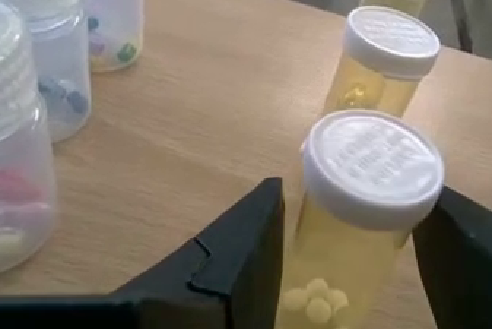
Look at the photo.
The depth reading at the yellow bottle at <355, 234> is 3 inches.
